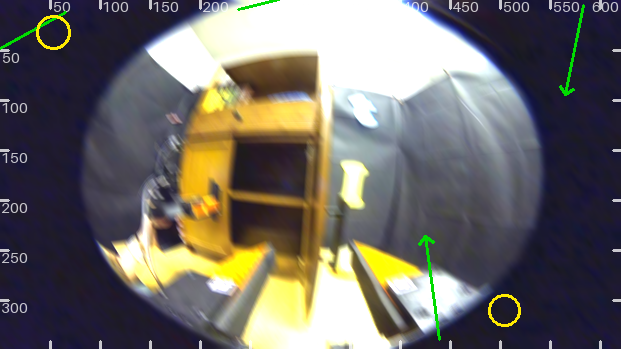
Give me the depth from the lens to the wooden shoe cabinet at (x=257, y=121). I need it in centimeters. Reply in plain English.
47.3 cm or so.
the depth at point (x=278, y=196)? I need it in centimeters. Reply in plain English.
About 53.0 cm from the camera.
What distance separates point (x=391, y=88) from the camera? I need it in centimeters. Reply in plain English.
Point (x=391, y=88) sits about 110.4 cm away.
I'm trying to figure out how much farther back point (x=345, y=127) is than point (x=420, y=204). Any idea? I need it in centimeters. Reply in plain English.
About 27.1 cm.
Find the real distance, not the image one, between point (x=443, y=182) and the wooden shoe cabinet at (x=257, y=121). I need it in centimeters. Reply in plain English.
Roughly 95.0 cm in a straight line.
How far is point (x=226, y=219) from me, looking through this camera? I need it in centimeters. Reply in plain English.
Maybe 47.3 cm.
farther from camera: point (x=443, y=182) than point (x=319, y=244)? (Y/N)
Y
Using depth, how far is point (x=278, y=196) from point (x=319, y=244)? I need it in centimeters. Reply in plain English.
38.1 cm or so.
